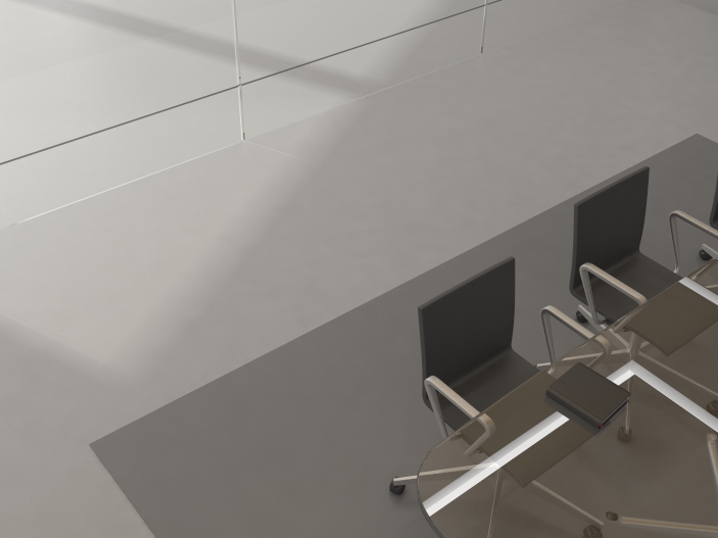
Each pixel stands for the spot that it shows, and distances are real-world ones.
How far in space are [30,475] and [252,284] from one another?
130cm

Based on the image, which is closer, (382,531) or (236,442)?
(382,531)

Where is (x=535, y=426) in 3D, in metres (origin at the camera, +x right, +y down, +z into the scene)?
(0.49, 0.44, 2.53)

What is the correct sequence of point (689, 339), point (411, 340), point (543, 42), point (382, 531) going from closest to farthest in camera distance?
point (689, 339) → point (382, 531) → point (411, 340) → point (543, 42)

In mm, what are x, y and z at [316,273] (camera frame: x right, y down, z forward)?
(-199, 19, 4202)

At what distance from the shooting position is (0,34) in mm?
3940

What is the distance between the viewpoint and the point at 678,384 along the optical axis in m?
2.67

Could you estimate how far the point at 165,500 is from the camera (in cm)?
319

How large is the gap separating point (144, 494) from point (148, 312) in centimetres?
98

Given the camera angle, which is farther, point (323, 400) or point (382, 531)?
point (323, 400)

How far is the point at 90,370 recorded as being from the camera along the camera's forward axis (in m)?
3.69

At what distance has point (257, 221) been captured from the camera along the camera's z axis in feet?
14.8

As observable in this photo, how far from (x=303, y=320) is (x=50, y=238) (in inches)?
54.1

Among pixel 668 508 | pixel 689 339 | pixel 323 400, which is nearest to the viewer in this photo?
pixel 668 508

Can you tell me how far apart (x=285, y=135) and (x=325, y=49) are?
538 mm

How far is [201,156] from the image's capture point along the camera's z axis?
4982 millimetres

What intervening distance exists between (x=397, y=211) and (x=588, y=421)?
2.23 metres

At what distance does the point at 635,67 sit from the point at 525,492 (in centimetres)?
427

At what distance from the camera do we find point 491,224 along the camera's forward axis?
14.9ft

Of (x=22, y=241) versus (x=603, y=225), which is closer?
(x=603, y=225)

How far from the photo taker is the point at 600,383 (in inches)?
103

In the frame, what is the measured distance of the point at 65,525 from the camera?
10.2 feet

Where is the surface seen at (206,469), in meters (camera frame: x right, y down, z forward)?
(-0.55, 0.73, 3.30)
